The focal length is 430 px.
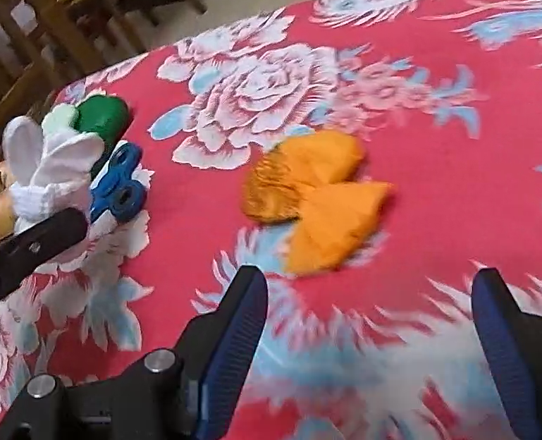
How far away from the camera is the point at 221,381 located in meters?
0.087

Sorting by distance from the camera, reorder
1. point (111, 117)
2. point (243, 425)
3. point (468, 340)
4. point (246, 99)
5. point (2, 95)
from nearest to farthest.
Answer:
point (468, 340)
point (243, 425)
point (246, 99)
point (111, 117)
point (2, 95)

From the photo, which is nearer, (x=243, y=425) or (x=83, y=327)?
(x=243, y=425)

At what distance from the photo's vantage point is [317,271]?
190 mm

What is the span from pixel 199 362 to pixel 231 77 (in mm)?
266

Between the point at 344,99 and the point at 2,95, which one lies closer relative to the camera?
the point at 344,99

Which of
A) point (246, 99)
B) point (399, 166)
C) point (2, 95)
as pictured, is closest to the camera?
point (399, 166)

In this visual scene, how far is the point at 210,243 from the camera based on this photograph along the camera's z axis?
0.232 meters

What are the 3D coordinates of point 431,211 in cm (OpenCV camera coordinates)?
(6.9, -0.3, 17.9)

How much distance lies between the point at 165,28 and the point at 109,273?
1.949 metres

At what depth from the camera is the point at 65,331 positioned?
256 mm

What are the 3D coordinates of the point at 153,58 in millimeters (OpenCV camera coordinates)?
(-125, -157, 407)

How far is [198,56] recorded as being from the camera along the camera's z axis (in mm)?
361

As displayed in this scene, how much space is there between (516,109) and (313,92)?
12.5cm

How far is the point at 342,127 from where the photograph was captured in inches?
9.12

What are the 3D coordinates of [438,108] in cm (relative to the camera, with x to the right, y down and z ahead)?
(8.6, -5.8, 20.7)

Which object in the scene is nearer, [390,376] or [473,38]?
[390,376]

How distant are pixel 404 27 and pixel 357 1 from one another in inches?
2.56

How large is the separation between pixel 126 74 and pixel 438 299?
1.260 ft

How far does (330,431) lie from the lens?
0.152m

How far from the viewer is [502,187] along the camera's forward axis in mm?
167

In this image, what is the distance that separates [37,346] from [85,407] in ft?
0.753

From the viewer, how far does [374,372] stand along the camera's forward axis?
156 mm
